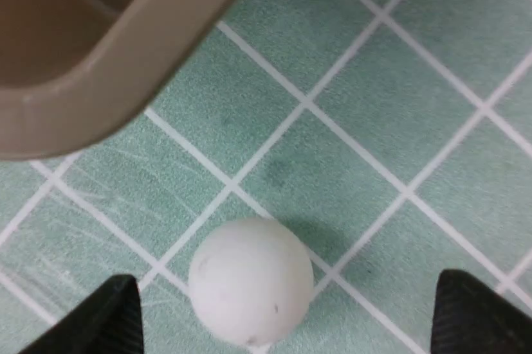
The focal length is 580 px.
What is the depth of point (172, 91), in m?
0.20
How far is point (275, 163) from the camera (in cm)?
20.5
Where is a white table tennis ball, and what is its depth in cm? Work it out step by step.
Pixel: (249, 270)
Edges: (250, 218), (250, 345)
Size in pixels = 345 - 218 = 127 px
True size ≈ 3.8 cm
Depth = focal length · true size / size in pixels = 580 · 3.8 / 127 = 17.4 cm
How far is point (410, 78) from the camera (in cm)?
20.3
